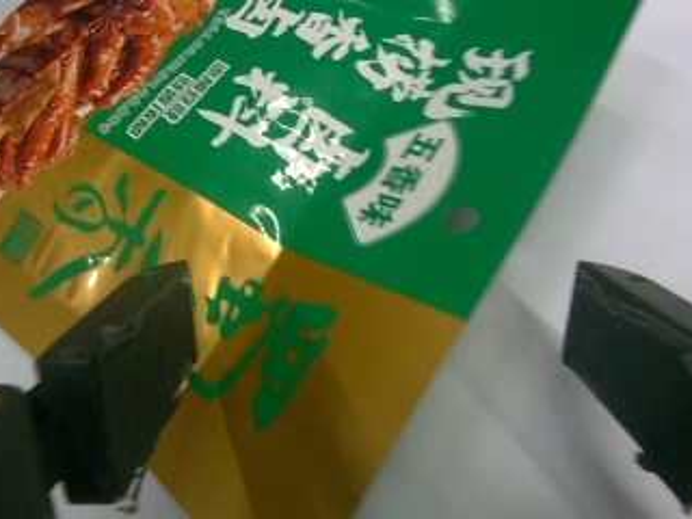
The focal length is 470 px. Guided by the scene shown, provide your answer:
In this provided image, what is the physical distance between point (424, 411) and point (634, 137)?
100 millimetres

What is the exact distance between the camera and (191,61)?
5.95 inches

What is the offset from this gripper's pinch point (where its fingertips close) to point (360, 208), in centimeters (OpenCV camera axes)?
(-0.4, -1.9, 0.5)

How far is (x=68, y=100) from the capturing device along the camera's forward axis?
0.153 meters

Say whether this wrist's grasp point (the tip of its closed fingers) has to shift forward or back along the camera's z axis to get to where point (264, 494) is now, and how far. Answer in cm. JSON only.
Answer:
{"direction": "back", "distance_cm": 2.6}

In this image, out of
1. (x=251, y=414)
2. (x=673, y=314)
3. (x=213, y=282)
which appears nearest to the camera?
(x=673, y=314)

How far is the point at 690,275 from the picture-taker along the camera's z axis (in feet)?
0.376

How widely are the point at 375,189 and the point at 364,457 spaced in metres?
0.065

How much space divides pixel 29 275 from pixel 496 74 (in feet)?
0.465

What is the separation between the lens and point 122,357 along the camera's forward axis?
2.57 inches

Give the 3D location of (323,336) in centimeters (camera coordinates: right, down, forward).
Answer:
(-0.5, 1.6, 10.1)

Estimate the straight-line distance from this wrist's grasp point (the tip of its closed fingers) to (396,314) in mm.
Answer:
17

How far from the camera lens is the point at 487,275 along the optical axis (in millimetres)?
94

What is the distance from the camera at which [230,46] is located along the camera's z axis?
0.496ft

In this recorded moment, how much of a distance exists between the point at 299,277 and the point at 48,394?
0.061 meters

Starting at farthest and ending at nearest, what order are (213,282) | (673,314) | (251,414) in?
(213,282) > (251,414) > (673,314)

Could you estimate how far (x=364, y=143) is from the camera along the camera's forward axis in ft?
0.427

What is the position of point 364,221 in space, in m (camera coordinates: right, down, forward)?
(0.004, -0.009, 0.115)

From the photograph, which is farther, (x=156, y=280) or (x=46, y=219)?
(x=46, y=219)

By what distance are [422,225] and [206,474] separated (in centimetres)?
7.0

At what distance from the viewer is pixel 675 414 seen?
2.55 inches

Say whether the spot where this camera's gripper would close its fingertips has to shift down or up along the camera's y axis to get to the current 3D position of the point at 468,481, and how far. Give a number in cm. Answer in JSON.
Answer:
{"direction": "down", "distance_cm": 4.1}

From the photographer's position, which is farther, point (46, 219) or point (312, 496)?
point (46, 219)

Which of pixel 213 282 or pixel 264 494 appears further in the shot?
pixel 213 282

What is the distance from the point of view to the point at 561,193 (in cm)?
13.0

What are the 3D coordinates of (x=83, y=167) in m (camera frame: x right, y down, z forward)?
(-0.079, -0.028, 0.140)

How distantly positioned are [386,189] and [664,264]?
71mm
